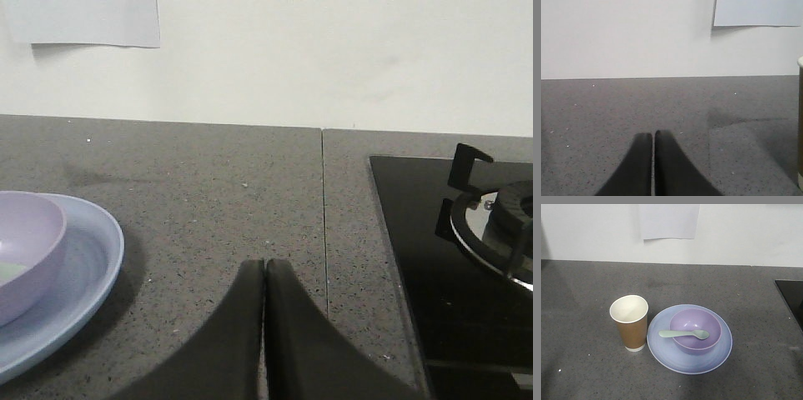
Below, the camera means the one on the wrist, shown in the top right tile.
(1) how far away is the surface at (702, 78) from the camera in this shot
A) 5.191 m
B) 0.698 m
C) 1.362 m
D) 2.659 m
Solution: B
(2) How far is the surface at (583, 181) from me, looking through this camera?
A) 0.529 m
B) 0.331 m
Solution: B
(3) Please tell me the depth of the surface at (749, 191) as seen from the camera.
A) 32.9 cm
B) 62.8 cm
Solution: A
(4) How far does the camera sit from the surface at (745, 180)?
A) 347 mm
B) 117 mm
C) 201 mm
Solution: A
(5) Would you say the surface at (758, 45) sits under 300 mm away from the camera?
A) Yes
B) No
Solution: B
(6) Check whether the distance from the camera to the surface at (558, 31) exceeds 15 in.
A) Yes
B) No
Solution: A
